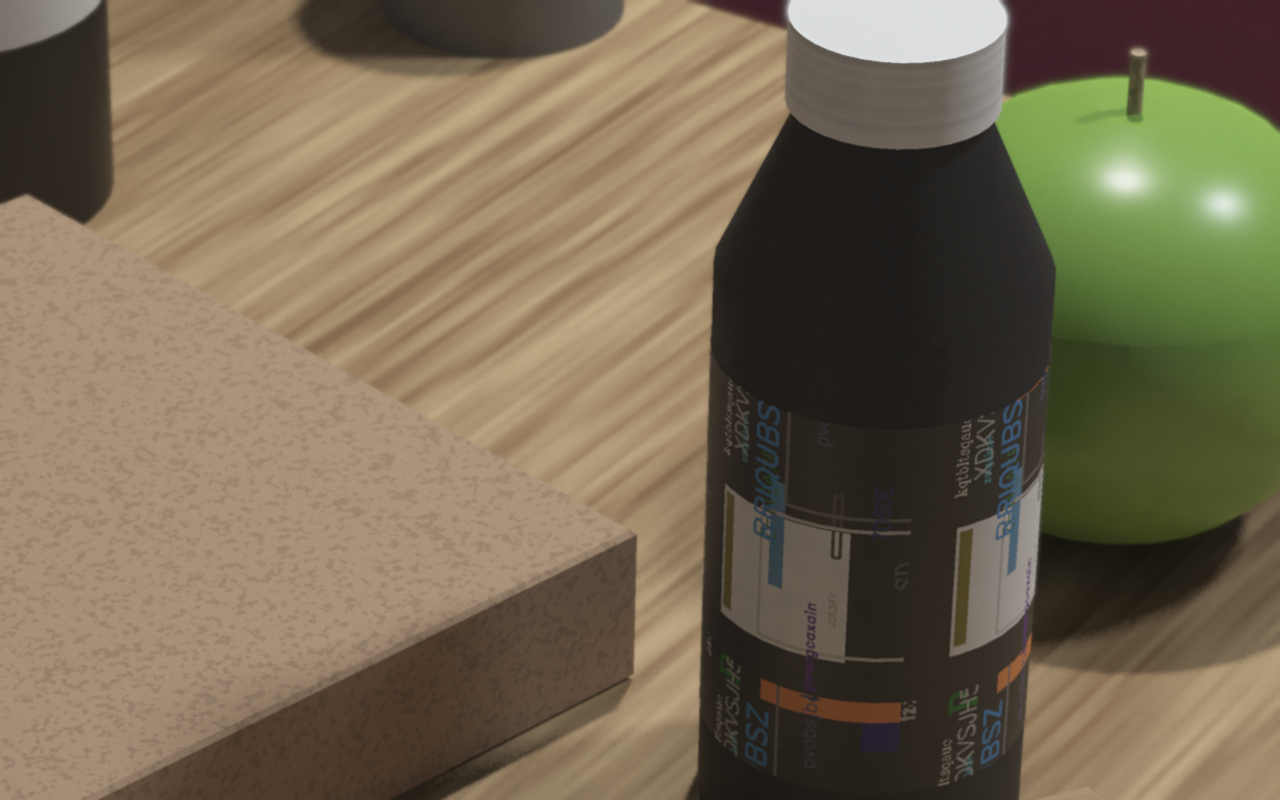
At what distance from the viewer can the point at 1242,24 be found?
1.326 meters

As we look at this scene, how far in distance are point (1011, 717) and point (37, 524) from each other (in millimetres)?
150

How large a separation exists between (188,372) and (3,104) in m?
0.096

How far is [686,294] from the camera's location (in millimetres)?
873

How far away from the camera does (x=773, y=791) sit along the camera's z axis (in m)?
0.719

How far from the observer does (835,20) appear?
0.677 meters

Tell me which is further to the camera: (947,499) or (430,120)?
(430,120)

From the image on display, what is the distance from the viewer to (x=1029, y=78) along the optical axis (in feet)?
4.501

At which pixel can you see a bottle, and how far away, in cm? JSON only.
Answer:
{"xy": [876, 425], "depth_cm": 68.3}

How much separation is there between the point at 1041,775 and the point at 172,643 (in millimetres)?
132

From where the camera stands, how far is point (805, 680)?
0.707 metres

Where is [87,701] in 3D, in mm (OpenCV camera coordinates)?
(-79, 43, 709)

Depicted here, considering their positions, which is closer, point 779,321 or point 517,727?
point 779,321

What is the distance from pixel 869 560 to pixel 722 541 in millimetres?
25

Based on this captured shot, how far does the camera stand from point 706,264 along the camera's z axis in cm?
88.3

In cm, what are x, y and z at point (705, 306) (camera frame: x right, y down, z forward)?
(1.1, -1.6, 86.9)

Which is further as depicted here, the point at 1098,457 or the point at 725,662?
the point at 1098,457

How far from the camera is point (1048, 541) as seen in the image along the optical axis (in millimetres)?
804
